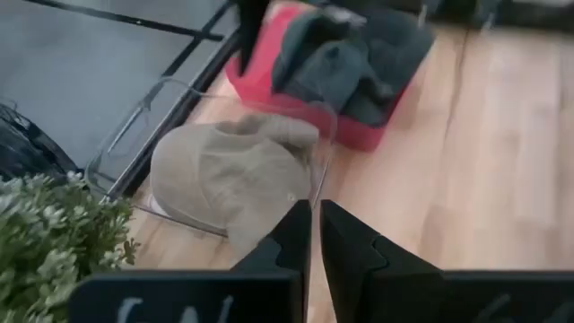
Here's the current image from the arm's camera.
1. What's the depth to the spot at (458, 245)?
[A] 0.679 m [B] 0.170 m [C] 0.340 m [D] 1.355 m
[C]
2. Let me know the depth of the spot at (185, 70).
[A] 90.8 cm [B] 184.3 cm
[B]
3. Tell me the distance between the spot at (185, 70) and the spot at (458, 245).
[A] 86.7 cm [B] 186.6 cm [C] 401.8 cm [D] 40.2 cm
[B]
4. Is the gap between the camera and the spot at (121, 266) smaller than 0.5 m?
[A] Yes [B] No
[A]
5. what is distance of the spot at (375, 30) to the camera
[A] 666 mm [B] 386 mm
[B]
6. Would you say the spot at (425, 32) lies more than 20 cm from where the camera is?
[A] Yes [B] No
[A]
